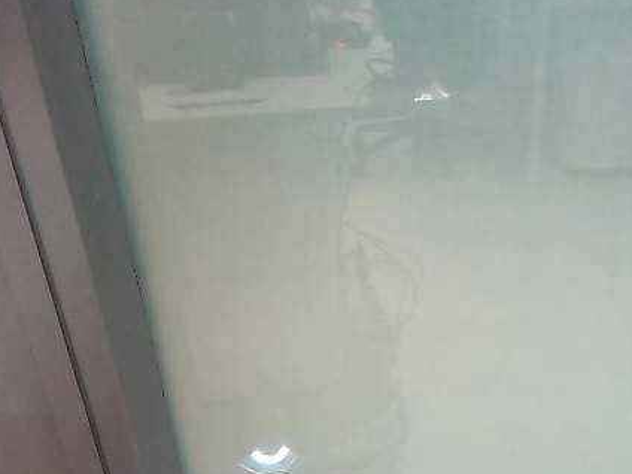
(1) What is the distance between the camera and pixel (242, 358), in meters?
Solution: approx. 0.501 m
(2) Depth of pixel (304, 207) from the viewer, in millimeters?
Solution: approx. 445 mm
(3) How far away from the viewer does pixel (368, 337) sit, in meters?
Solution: approx. 0.478 m
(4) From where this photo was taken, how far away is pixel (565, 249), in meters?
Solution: approx. 0.429 m
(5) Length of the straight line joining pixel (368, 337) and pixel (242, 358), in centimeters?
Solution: approx. 9.5 cm
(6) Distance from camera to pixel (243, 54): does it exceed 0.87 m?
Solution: no
